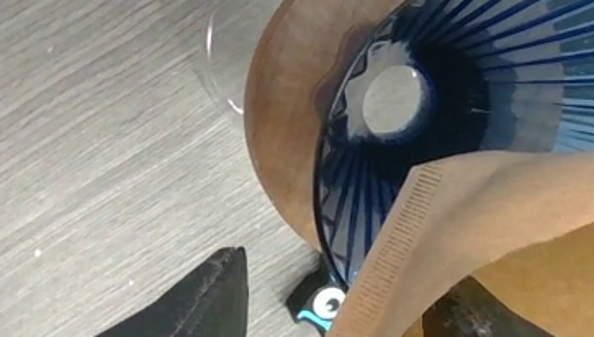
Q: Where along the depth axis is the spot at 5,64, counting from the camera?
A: I'd estimate 309 mm.
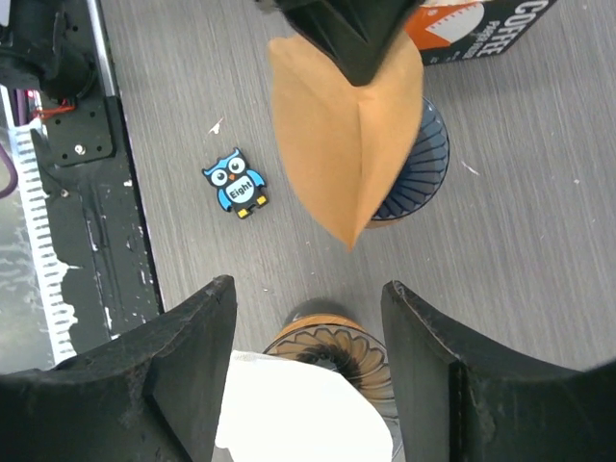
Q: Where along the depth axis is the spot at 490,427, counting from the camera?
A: I'd estimate 58 mm.
